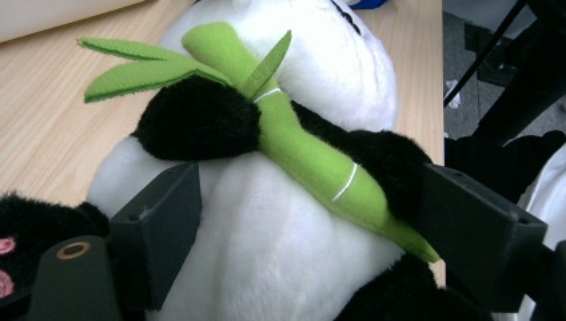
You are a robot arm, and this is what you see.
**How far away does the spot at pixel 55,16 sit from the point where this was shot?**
roughly 22.7 centimeters

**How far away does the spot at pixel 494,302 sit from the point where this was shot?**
roughly 6.4 centimeters

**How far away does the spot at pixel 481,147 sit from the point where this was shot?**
roughly 35.7 centimeters

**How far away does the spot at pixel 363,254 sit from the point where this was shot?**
roughly 8.4 centimeters

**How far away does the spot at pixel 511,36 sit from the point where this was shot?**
roughly 125.7 centimeters

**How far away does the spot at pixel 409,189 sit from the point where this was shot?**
roughly 8.9 centimeters

